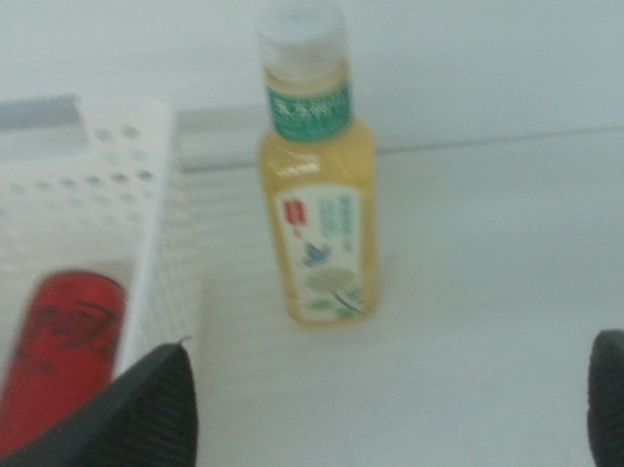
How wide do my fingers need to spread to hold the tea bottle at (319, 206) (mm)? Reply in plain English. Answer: A grasp on the tea bottle at (319, 206) requires a jaw opening of about 57 millimeters.
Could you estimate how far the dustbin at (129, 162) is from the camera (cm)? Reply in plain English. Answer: The dustbin at (129, 162) sits 37.3 centimeters from the camera.
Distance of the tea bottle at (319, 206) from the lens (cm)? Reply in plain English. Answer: The estimated depth of the tea bottle at (319, 206) from the camera is 32.1 centimeters.
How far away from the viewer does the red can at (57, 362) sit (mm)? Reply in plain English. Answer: Relative to the camera, the red can at (57, 362) sits at a depth of 333 millimeters.
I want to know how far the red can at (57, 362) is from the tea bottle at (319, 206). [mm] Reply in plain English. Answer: The distance separating the red can at (57, 362) and the tea bottle at (319, 206) is roughly 157 millimeters.
